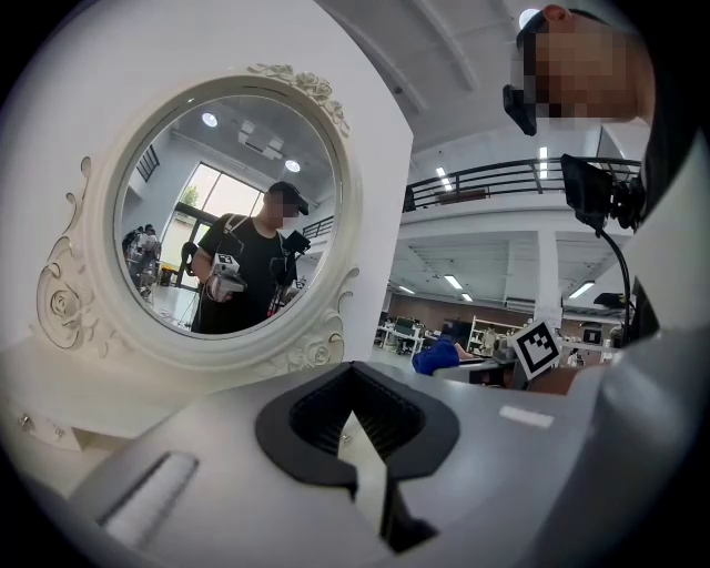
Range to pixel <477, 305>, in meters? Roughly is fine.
about 4.39 meters
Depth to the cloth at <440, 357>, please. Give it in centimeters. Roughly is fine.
about 23 centimeters
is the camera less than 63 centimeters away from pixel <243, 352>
yes
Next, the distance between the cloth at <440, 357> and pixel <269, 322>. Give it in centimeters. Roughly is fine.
about 32 centimeters
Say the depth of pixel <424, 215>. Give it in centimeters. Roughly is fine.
about 249 centimeters
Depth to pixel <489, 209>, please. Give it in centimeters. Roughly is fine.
about 173 centimeters
